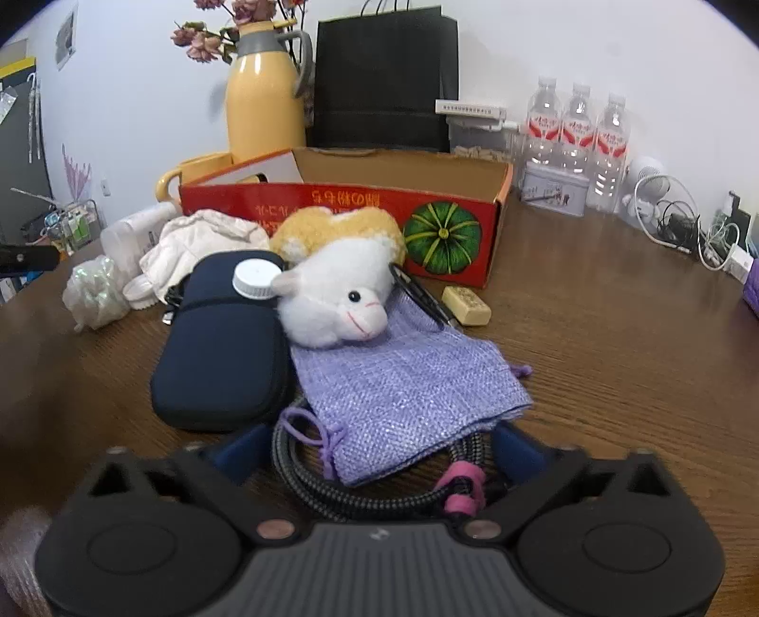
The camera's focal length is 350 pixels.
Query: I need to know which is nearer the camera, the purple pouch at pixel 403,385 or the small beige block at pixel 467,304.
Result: The purple pouch.
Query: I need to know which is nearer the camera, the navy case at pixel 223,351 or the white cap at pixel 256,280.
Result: The navy case.
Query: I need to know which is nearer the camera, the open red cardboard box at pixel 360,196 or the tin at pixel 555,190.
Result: The open red cardboard box.
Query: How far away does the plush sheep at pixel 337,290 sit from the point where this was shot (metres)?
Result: Roughly 0.185 m.
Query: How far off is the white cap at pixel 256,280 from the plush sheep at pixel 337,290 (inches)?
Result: Roughly 1.9 in.
